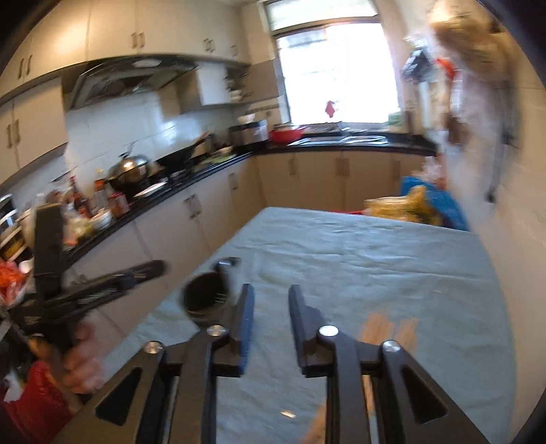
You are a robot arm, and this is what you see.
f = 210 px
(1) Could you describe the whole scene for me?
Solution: This is a kitchen with pale cabinets, a dark countertop running along the left and back walls, and a bright window at the back. In front is a light blue-grey surface with a dark, round container and some blurry tan stick-like items on it, and black gripper jaws reach in from the bottom. At the left, a person's hand is near another dark mechanical device, and the counter behind is crowded with pots and bottles.
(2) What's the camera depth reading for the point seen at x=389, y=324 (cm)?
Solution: 26.8
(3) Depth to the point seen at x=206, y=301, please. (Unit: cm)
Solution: 31.0
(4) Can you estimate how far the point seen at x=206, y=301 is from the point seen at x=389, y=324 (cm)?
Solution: 29.2
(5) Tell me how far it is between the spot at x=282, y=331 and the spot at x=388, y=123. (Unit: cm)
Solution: 194.6
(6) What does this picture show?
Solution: It shows a kitchen seen from behind a black gripper, with a dark container and some tan sticks on a blue-grey surface and a person's hand by a dark device at the left.
